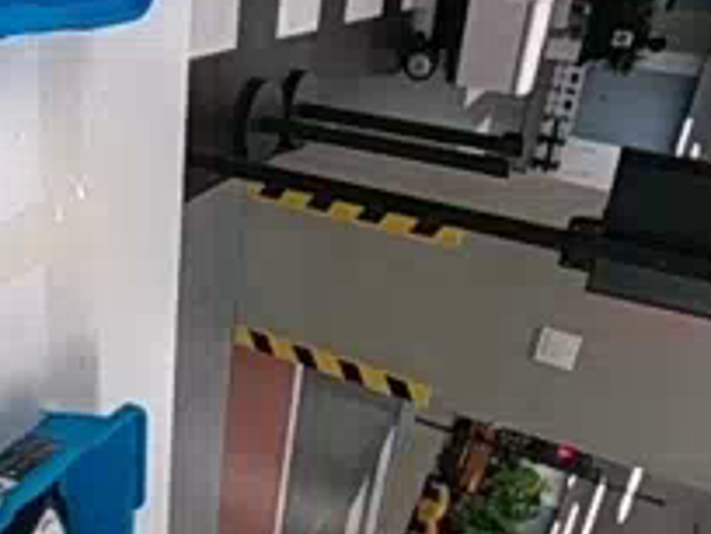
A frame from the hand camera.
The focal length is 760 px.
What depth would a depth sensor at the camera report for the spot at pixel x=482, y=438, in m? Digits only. 10.44
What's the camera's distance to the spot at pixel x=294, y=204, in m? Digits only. 2.72
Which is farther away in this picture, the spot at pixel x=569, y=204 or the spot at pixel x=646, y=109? spot at pixel x=646, y=109
